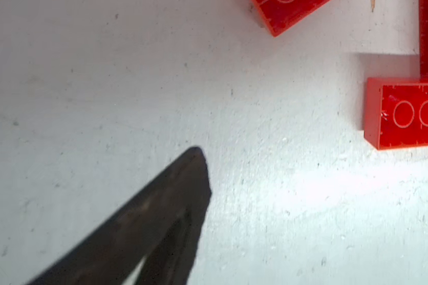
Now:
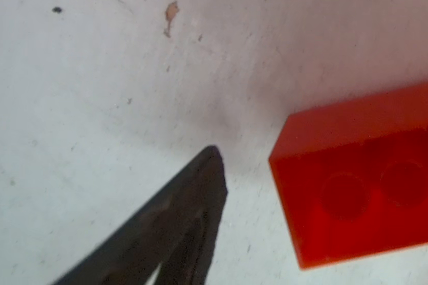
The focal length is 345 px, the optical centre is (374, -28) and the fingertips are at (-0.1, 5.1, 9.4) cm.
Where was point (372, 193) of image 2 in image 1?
out of view
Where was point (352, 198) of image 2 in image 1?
out of view
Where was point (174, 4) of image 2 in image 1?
out of view
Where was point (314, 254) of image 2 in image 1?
[278, 25]
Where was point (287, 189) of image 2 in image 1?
out of view
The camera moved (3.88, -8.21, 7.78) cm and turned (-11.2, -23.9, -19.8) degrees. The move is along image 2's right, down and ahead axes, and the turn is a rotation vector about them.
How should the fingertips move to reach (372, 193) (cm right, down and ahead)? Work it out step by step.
Match in image 1: out of view, so can't triangulate
Depth by eye ≈ 9.0 cm
Right of the camera ≈ -0.1 cm
Down from the camera ≈ 5.4 cm
Offset = (right, down, depth) − fingertips = (-0.1, 5.4, 9.0) − (-0.1, 5.1, 9.4) = (0.0, 0.3, -0.4) cm
Between the fingers? yes
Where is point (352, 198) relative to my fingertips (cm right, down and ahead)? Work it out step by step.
Match in image 1: out of view, so can't triangulate
Depth by eye ≈ 9.0 cm
Right of the camera ≈ -0.6 cm
Down from the camera ≈ 5.5 cm
Offset = (right, down, depth) − fingertips = (-0.6, 5.5, 9.0) − (-0.1, 5.1, 9.4) = (-0.5, 0.4, -0.4) cm
Between the fingers? yes
